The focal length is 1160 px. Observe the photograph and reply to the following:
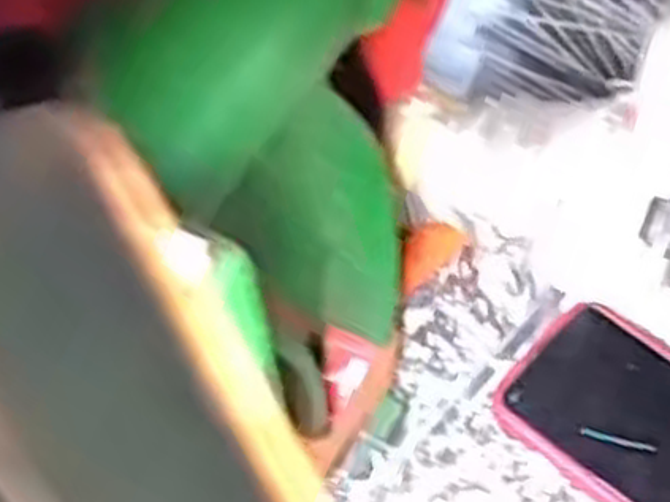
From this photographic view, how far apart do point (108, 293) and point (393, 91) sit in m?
0.29

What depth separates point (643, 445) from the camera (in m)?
0.47

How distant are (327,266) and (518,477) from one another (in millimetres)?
116

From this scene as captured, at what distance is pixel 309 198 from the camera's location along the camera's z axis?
0.42 meters

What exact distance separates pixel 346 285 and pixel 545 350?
0.10 metres

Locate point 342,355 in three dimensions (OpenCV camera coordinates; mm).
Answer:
(3, 44, 483)

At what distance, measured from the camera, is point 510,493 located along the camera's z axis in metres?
0.46

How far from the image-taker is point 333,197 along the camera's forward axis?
1.406 feet

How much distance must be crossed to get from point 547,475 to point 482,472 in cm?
2.7

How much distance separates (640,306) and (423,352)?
3.95 inches

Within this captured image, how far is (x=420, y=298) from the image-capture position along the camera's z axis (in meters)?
0.54

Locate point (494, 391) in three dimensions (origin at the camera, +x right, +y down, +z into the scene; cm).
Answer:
(6.7, 5.9, 48.2)

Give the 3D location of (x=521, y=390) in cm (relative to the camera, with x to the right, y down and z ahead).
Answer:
(7.9, 5.8, 48.2)

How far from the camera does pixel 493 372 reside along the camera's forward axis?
0.48 m

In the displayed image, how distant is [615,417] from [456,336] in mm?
86

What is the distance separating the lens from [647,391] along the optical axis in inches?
18.99

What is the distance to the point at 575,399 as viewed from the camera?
480 millimetres

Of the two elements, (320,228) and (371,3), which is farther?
(320,228)

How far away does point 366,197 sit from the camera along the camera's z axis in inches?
16.72
